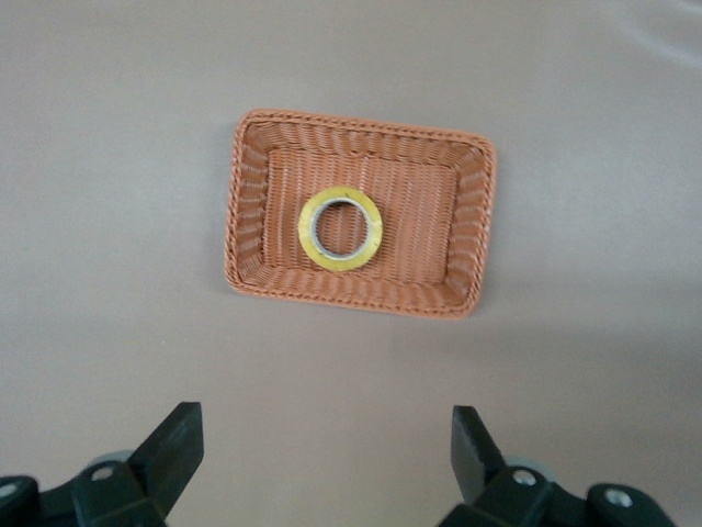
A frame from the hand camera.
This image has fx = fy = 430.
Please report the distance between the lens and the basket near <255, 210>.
approximately 60.1 cm

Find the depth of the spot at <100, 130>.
approximately 61.5 cm

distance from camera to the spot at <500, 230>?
approximately 62.1 cm

